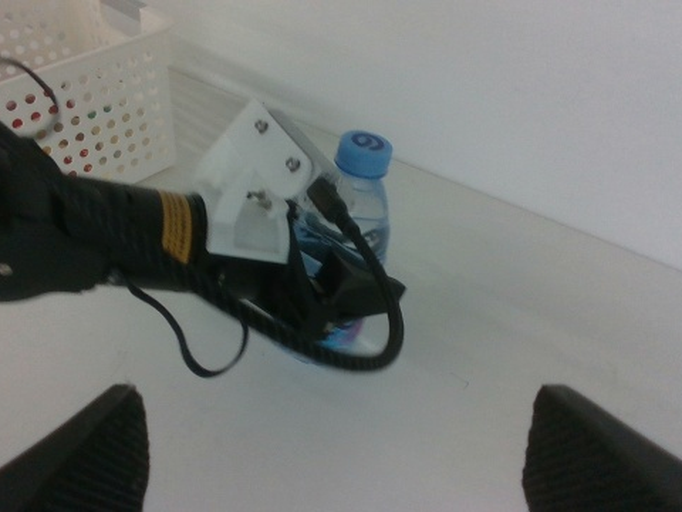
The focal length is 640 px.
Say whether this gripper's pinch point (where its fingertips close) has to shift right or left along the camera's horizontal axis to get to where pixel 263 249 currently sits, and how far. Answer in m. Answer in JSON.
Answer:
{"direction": "left", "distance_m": 0.040}

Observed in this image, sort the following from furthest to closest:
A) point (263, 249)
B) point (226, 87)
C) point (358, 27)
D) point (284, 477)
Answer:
point (226, 87), point (358, 27), point (284, 477), point (263, 249)

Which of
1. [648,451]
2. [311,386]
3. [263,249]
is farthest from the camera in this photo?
[311,386]

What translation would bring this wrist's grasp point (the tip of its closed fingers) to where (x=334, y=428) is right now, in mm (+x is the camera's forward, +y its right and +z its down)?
(310, -4, 83)

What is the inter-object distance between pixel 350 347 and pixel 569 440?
1.207 feet

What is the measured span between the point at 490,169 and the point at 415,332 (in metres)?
0.194

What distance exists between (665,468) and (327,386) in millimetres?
377

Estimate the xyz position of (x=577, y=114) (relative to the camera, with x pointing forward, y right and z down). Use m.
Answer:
(0.527, 0.188, -0.113)

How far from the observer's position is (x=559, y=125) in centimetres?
54.2

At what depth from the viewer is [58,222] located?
0.942 ft

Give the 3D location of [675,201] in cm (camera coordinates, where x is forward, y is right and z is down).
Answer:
(52.1, 26.1, -4.3)

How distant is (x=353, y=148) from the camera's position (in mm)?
339

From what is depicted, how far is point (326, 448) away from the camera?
41.8 centimetres

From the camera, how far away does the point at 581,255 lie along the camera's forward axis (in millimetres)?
566

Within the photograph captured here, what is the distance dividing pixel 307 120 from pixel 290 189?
0.409m

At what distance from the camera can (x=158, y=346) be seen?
1.561 ft

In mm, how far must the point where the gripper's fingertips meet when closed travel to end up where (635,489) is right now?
50

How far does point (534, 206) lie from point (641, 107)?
132 mm

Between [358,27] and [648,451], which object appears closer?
[648,451]

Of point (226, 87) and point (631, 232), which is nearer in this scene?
point (631, 232)

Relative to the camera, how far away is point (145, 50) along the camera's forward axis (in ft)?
1.746

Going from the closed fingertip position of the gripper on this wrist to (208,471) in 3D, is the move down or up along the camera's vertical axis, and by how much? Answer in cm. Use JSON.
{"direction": "down", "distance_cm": 10.4}

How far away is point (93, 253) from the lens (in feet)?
0.983

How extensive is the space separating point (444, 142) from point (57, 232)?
0.415m

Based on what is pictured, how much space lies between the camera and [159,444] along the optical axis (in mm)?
417

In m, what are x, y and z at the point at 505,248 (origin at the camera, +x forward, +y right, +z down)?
(0.572, 0.143, -0.007)

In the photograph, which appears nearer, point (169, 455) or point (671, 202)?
point (169, 455)
